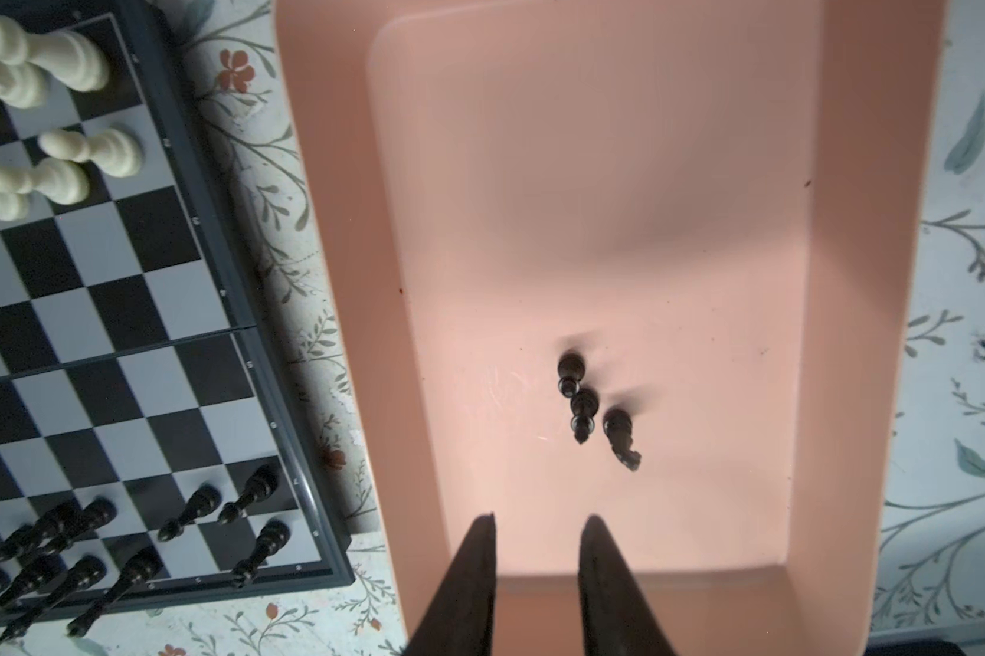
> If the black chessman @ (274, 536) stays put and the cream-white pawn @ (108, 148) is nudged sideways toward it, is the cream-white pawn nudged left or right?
Right
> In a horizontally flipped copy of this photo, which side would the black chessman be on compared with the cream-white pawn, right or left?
Left
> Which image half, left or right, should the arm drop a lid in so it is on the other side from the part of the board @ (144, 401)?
Right
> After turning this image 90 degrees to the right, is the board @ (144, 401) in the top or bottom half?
Top
